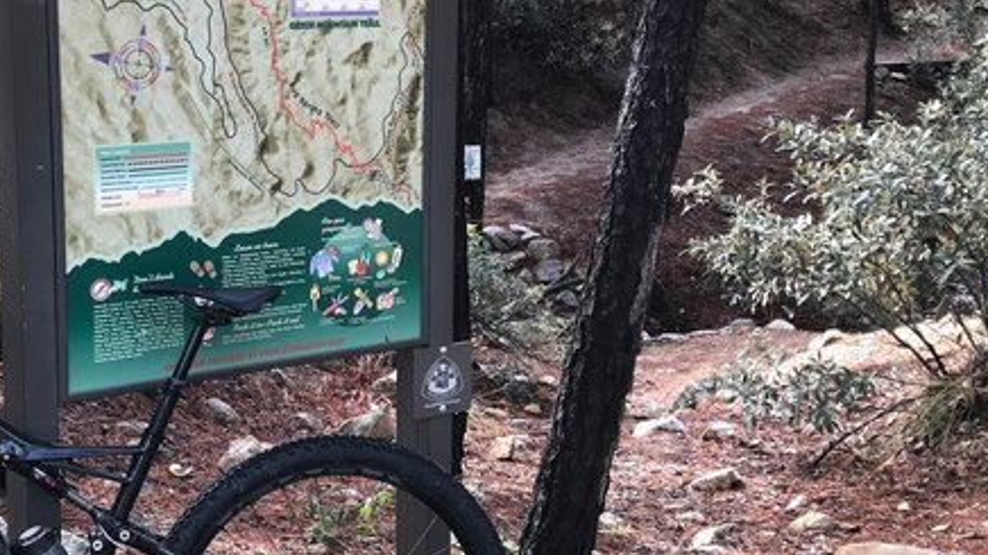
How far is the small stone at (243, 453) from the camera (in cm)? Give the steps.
Edges: (219, 470), (269, 443)
True span: about 25.6 cm
Apparent span = sqrt((269 - 219)^2 + (470 - 443)^2) = 57 px
Focal length: about 1350 px
Distance = focal length * true span / apparent span = 1350 * 25.6 / 57 = 606.3 cm
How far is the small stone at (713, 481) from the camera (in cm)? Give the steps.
Edges: (688, 487), (744, 481)
True span: about 29.8 cm
Apparent span = sqrt((744 - 688)^2 + (487 - 481)^2) = 56 px
Distance = focal length * true span / apparent span = 1350 * 29.8 / 56 = 718.4 cm
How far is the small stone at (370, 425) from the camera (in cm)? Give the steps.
Edges: (338, 428), (396, 433)
True span: about 28.8 cm
Apparent span = sqrt((396 - 338)^2 + (433 - 428)^2) = 58 px
Distance = focal length * true span / apparent span = 1350 * 28.8 / 58 = 670.3 cm
